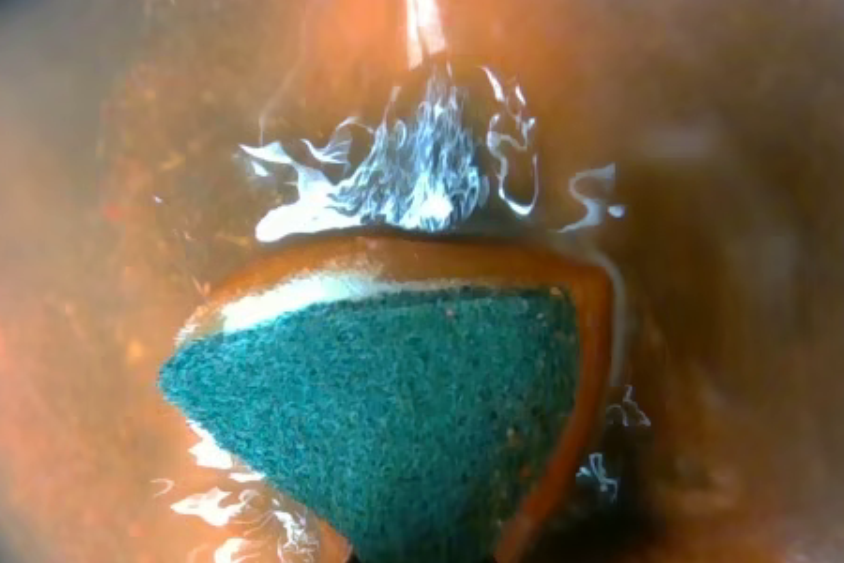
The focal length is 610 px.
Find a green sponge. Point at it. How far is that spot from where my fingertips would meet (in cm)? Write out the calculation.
Where the fingertips would meet: at (418, 555), depth ≈ 9.5 cm
Green sponge: at (391, 396), depth ≈ 7.1 cm
Forward = object depth - fingertip depth = 7.1 - 9.5 = -2.4 cm
Right of the fingertips ≈ -0.3 cm
Down from the fingertips ≈ -2.7 cm
Total distance = sqrt(forward^2 + right^2 + down^2) = sqrt((-2.4)^2 + (-0.3)^2 + (-2.7)^2) = 3.6 cm
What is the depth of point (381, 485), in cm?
7.2
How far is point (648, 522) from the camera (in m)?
0.087
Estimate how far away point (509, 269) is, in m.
0.076
